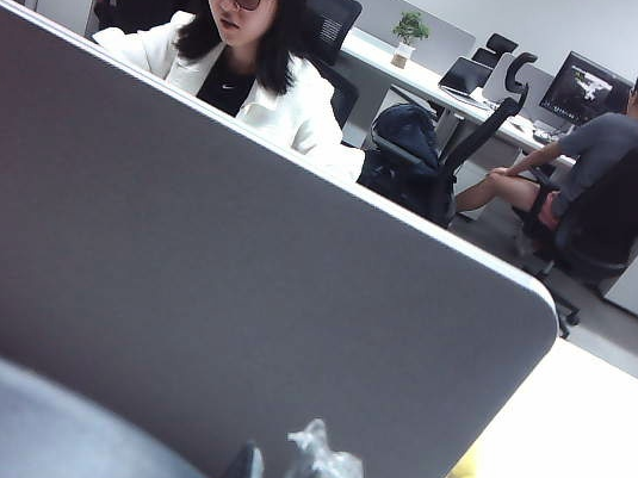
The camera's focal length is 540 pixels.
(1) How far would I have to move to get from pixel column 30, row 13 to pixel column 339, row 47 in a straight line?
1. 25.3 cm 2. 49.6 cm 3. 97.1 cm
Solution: 3
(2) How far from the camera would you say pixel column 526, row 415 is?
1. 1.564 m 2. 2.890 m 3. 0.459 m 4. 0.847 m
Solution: 4
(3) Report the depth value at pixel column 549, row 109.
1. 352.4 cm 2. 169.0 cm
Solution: 1
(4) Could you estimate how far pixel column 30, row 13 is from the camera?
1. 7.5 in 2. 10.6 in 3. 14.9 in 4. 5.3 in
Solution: 3
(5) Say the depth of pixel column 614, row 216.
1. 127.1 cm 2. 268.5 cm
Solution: 2
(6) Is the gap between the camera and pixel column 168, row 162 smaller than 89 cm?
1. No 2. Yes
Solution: 2
